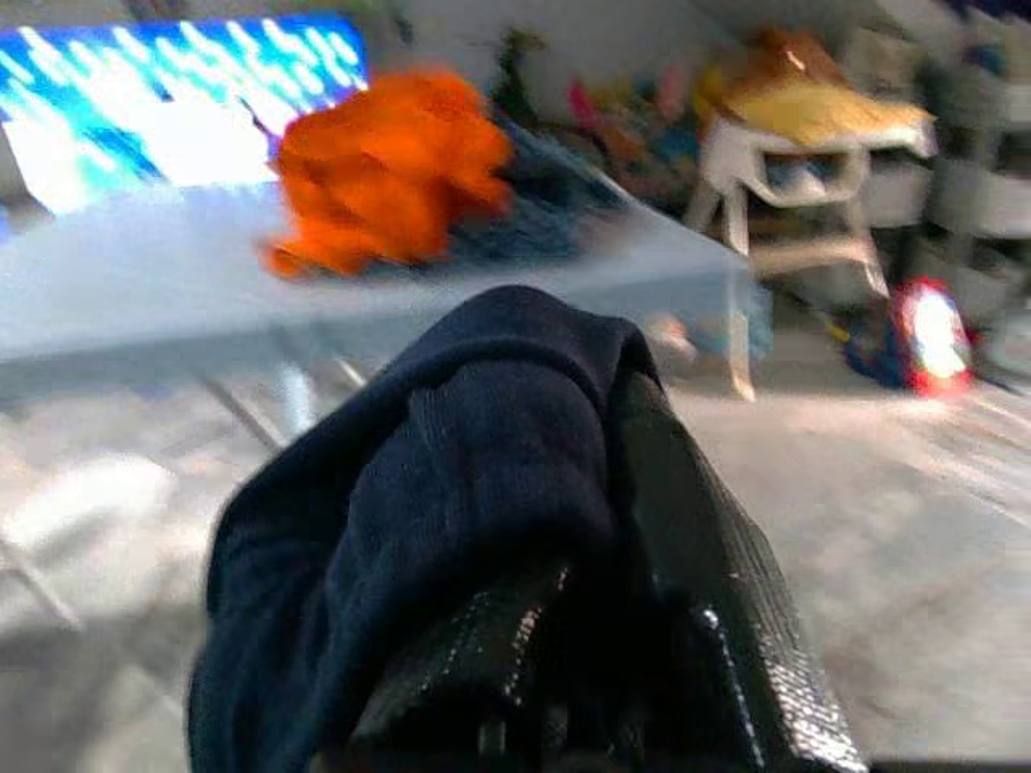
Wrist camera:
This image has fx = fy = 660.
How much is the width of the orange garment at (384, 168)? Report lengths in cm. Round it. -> 19cm
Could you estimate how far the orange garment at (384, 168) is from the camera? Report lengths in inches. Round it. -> 20in
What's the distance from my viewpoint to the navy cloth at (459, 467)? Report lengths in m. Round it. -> 0.06m
